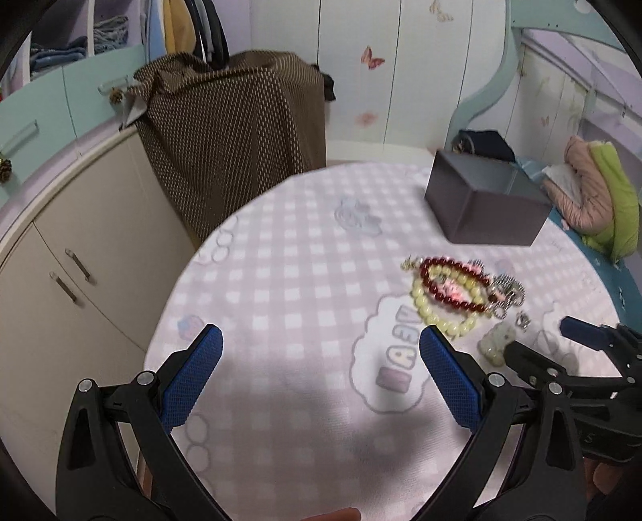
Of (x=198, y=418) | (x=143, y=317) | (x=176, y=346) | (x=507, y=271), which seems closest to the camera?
(x=198, y=418)

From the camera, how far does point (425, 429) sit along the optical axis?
0.117 m

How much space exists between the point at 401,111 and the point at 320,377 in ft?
4.567

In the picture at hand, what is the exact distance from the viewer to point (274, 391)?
0.138 meters

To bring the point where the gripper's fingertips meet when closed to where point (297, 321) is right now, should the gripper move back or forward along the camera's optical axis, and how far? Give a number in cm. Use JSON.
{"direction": "forward", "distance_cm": 4.5}

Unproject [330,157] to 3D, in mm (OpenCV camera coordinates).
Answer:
(40, -473, 1097)

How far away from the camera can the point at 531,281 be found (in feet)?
0.647

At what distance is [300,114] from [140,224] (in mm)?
594

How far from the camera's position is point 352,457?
0.108 metres

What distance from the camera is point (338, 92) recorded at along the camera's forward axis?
42.78 inches

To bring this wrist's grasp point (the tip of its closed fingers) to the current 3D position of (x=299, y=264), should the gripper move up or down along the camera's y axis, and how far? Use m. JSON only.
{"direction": "up", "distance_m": 0.029}

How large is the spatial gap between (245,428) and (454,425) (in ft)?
0.437

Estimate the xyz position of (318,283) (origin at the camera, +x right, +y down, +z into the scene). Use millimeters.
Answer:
(-2, 21, 200)

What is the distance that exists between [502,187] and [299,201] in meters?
0.226

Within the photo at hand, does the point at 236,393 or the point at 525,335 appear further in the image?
the point at 525,335

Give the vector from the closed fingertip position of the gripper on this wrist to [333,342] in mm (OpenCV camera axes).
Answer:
(8, 24, 34)

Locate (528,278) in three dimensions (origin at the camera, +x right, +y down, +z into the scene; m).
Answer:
(0.228, 0.022, 0.200)

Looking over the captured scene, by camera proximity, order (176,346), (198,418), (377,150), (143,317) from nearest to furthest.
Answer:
(198,418)
(176,346)
(143,317)
(377,150)

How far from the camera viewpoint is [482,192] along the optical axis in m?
0.187

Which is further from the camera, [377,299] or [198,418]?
[377,299]

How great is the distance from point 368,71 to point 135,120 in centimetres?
108.7

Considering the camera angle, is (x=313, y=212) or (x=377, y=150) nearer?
(x=313, y=212)

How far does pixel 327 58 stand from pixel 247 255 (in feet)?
4.091

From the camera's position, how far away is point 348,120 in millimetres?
1199

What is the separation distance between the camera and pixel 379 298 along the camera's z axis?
190 mm

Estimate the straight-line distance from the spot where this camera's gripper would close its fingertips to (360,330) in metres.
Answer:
0.052

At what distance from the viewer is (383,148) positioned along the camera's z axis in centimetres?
121.8
